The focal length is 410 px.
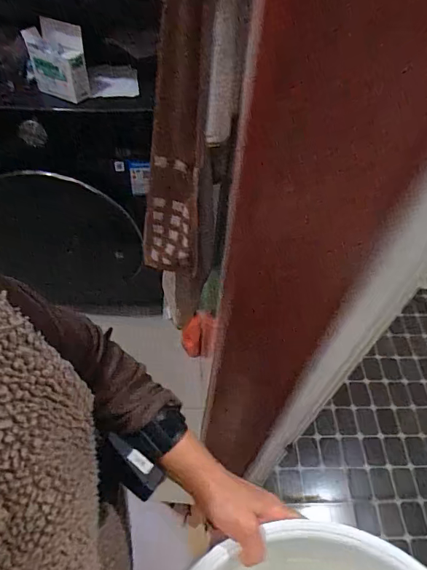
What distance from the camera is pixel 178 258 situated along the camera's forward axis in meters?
0.684

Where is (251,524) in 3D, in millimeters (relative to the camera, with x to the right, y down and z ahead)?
(37, 232, 394)

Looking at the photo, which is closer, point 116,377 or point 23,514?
point 23,514

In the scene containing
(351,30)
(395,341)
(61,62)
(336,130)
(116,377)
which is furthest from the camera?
(395,341)

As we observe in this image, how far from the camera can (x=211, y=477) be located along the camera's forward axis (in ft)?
1.358

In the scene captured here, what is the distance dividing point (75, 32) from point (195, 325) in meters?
0.855

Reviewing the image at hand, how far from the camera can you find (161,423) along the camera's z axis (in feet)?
1.378

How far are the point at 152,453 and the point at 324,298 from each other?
41.7 cm

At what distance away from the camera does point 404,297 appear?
413 millimetres

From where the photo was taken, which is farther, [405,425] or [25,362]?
[405,425]

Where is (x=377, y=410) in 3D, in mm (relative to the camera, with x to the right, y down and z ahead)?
(547, 416, 1351)

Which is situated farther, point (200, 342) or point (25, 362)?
point (200, 342)

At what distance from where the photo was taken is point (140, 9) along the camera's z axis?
840mm

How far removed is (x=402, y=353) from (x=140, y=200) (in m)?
1.052

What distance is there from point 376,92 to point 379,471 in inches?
49.07

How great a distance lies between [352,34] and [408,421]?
1.375 meters

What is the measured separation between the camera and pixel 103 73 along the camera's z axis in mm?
992

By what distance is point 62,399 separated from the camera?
0.836 ft

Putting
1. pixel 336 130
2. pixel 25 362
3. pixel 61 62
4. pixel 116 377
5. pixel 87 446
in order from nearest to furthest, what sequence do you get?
1. pixel 25 362
2. pixel 87 446
3. pixel 336 130
4. pixel 116 377
5. pixel 61 62

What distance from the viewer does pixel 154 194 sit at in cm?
63.7

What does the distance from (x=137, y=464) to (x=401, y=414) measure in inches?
47.55

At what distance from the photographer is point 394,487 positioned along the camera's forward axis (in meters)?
1.222

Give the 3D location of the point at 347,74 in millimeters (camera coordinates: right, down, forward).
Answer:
(89, -141, 272)
